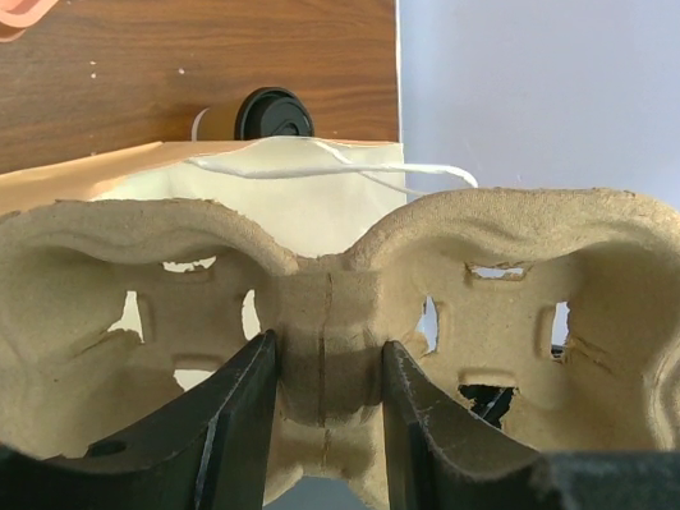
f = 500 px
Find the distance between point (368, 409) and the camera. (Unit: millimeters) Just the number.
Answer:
142
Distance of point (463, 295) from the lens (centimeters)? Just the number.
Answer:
15.5
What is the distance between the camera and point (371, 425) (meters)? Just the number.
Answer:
0.145
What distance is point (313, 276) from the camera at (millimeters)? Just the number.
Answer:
134
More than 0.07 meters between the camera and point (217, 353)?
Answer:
Yes.
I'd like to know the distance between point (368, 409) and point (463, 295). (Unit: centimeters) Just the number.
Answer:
4.6
